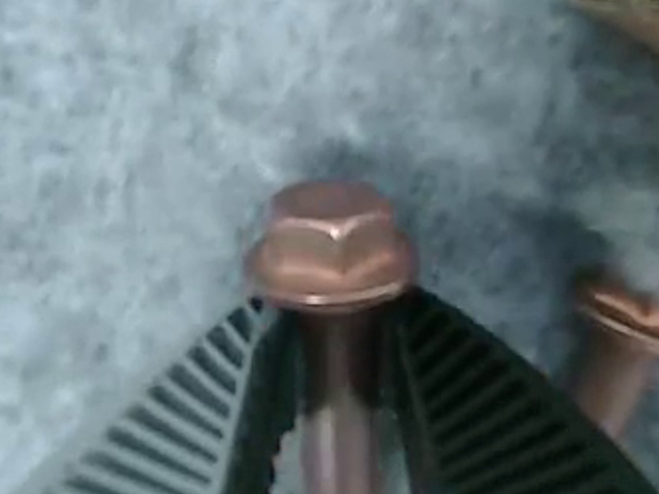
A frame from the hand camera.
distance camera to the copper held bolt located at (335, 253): 10.2cm
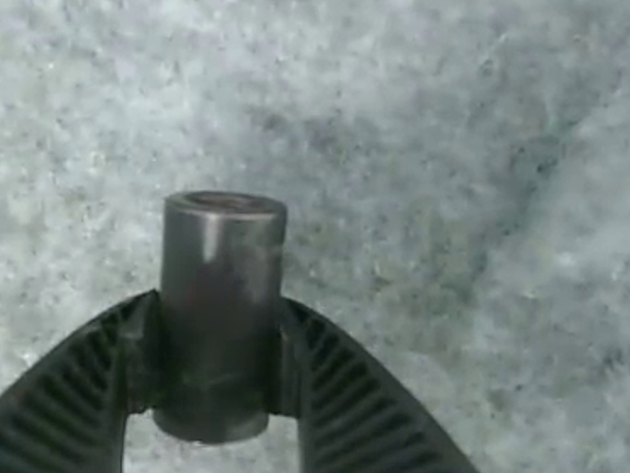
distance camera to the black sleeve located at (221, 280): 11.0cm
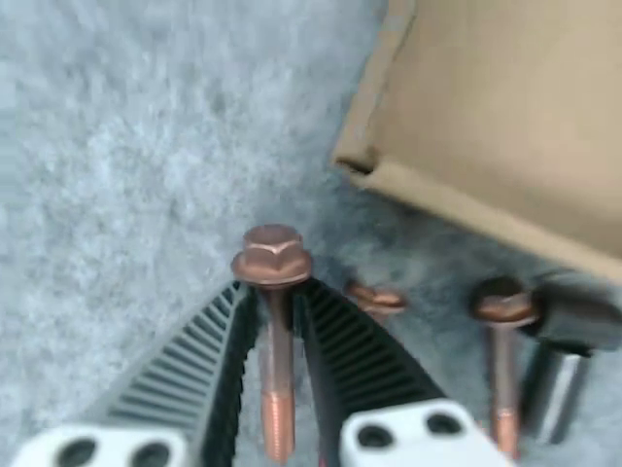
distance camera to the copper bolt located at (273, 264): 11.0cm
